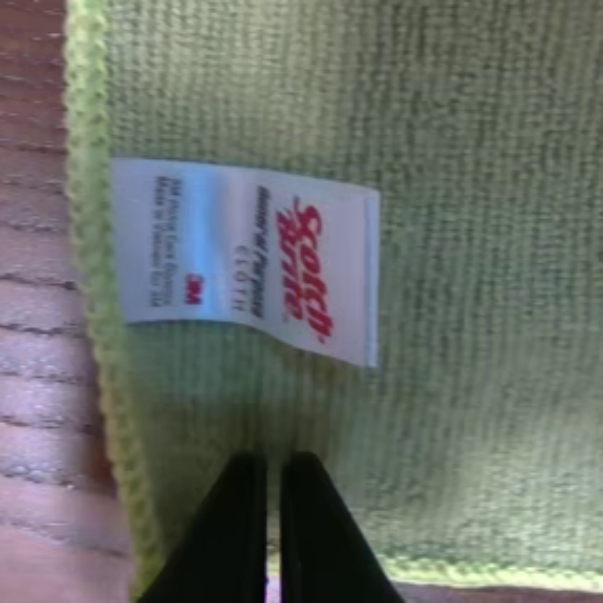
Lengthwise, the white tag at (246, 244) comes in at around 3.6 cm.
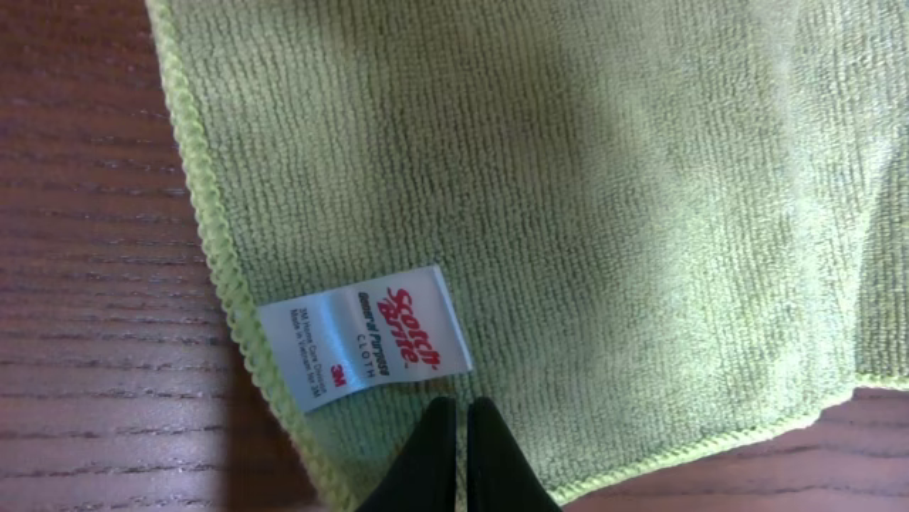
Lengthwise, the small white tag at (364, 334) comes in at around 3.6 cm.
